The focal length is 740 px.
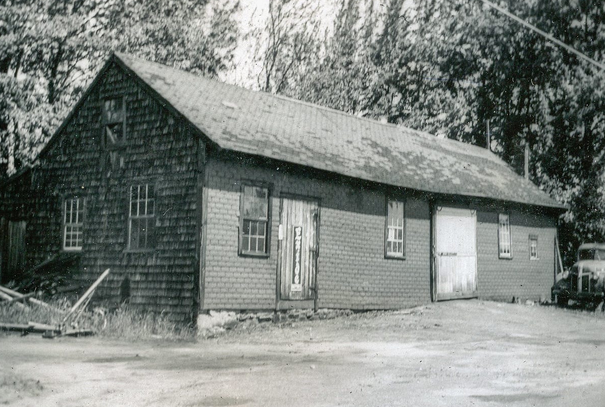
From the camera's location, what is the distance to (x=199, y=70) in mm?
27620

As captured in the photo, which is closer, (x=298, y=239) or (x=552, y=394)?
(x=552, y=394)

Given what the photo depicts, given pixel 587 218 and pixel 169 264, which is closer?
pixel 169 264

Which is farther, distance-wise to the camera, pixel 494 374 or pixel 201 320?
pixel 201 320

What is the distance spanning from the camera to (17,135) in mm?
24629

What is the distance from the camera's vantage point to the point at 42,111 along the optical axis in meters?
24.4

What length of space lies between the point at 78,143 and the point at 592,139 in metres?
23.2

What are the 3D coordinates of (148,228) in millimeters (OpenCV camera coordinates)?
(-3505, 570, 16817)

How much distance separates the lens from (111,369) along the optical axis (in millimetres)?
10117

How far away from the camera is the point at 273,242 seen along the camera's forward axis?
55.9 feet

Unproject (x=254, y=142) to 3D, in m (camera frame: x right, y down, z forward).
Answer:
(-1.09, -1.39, 16.80)

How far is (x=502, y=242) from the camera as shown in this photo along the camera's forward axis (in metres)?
24.8

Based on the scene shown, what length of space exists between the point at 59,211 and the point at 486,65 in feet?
81.6

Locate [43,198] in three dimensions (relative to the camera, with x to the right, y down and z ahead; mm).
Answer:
(-6801, -139, 19360)

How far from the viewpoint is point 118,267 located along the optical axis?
17.0m

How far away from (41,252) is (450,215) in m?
11.8

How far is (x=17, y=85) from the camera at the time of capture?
77.9 ft

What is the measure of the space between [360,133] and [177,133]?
25.9ft

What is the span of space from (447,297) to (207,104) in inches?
372

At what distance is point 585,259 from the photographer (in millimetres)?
26633

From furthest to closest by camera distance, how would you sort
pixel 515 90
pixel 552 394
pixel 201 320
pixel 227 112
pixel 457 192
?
1. pixel 515 90
2. pixel 457 192
3. pixel 227 112
4. pixel 201 320
5. pixel 552 394

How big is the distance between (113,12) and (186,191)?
1228 cm

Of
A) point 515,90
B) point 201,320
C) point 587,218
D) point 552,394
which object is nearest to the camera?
point 552,394
